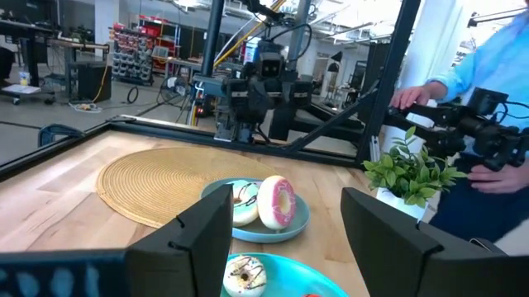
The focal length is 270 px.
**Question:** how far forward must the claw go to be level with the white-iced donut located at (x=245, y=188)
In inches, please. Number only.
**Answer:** 11.4

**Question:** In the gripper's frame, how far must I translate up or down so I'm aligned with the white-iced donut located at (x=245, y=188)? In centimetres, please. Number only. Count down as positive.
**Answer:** 14.9

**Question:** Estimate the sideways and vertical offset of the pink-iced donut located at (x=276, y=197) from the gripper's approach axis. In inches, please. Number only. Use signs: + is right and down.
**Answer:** (0.1, 5.7)

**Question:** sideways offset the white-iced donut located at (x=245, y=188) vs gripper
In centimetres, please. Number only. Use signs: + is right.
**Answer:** -4.6

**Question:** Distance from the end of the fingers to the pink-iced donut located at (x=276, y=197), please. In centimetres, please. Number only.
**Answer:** 29.5

